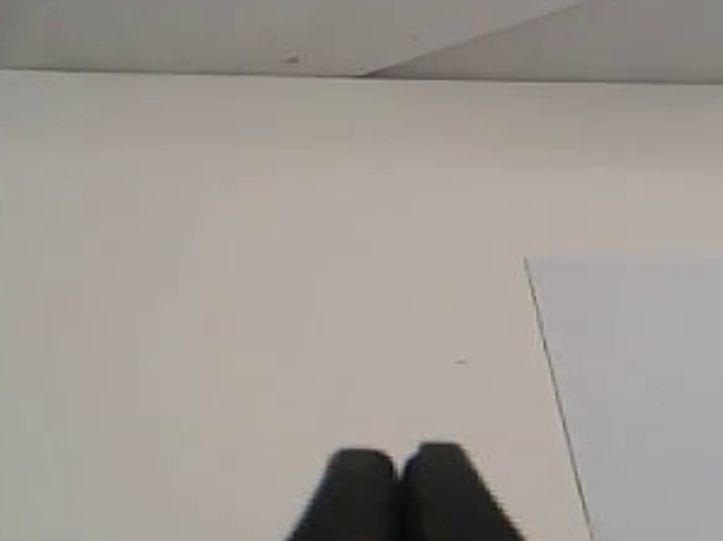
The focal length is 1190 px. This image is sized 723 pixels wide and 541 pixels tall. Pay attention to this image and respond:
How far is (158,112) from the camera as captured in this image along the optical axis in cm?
66.6

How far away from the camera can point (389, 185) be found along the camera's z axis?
0.596 m

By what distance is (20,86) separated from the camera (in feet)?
2.266

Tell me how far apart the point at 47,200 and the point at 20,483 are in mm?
201

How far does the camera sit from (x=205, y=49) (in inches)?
28.27

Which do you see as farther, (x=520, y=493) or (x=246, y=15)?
(x=246, y=15)

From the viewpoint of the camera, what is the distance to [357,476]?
10.8 centimetres

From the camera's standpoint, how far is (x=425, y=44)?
28.25 inches

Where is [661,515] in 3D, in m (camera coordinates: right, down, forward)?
(0.101, 0.083, 0.403)

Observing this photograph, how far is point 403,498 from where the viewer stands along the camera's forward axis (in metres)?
0.103

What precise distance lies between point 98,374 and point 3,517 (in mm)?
78

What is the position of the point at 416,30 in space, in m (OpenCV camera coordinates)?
(0.033, -0.143, 0.711)

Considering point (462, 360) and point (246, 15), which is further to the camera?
point (246, 15)

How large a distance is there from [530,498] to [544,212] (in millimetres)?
203

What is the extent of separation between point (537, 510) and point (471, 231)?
185 mm

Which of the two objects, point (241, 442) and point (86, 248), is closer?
point (241, 442)

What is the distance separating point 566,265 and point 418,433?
13.8 cm

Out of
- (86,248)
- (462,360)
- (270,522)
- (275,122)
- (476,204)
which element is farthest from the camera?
(275,122)

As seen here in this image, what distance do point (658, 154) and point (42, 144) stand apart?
1.070ft

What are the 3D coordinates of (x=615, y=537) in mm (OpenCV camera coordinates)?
(84, 88, 394)

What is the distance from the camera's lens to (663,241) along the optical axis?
1.826 ft

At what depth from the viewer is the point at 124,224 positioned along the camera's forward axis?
1.829ft

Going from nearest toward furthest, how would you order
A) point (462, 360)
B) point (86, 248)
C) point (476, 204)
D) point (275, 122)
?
point (462, 360) < point (86, 248) < point (476, 204) < point (275, 122)
